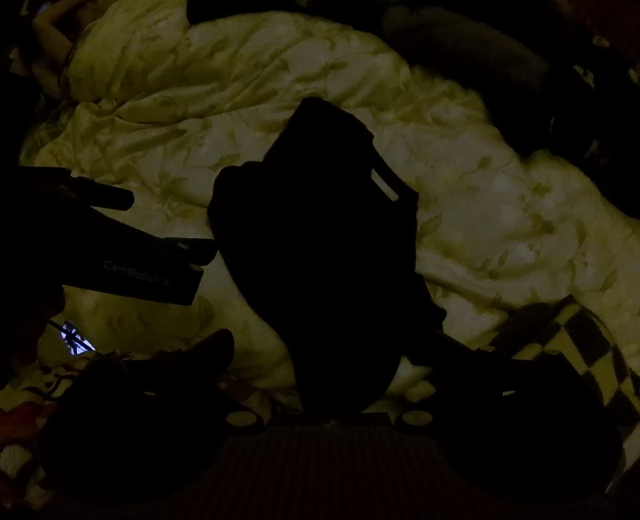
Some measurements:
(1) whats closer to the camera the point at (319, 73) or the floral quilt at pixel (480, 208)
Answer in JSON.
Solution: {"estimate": "floral quilt at pixel (480, 208)"}
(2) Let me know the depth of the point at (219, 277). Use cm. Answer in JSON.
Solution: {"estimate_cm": 33.7}
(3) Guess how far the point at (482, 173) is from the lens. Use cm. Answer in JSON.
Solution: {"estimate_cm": 33.6}
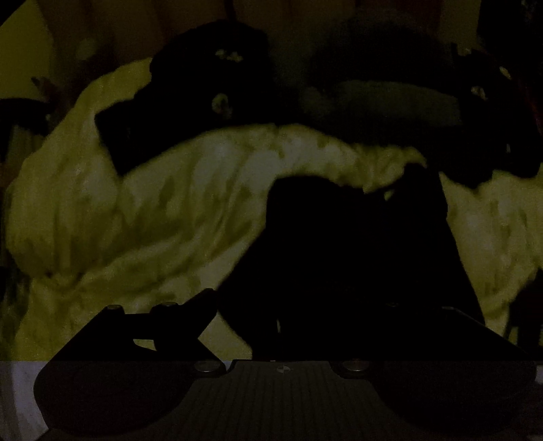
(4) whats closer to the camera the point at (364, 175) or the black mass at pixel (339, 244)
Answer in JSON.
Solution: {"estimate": "black mass at pixel (339, 244)"}
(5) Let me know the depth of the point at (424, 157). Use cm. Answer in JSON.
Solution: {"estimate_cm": 38.1}
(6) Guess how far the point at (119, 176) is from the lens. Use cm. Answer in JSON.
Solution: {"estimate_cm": 33.3}
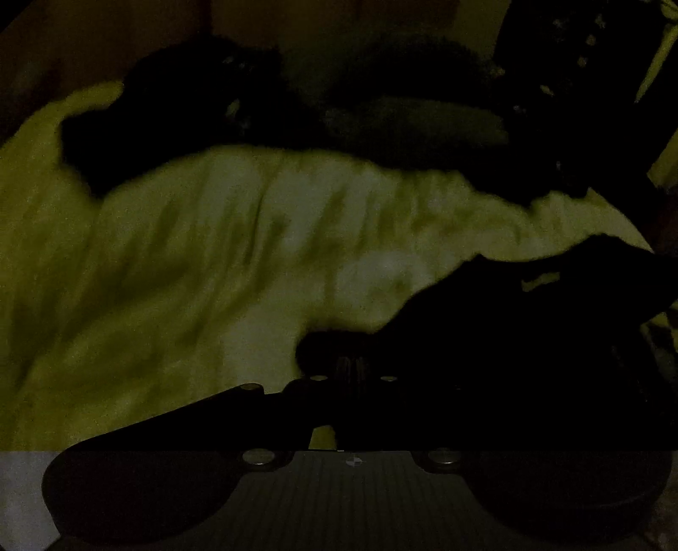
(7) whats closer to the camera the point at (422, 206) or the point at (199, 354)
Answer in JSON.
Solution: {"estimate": "point at (199, 354)"}
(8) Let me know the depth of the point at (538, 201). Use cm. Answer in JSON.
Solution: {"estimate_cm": 43.9}
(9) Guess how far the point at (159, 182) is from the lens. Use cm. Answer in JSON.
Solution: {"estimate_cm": 28.5}
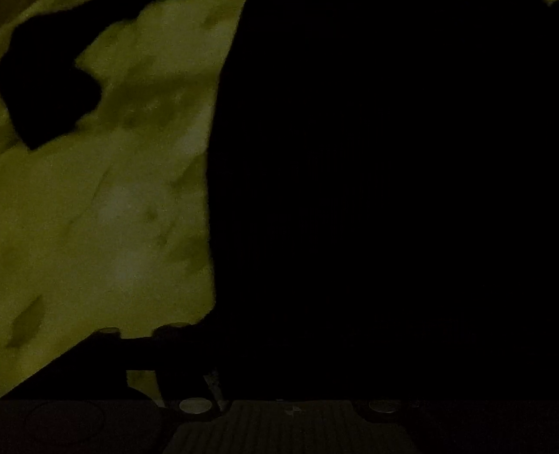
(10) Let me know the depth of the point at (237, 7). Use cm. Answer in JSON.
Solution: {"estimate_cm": 22.7}
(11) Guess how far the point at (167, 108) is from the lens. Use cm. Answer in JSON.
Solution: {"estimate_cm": 21.1}
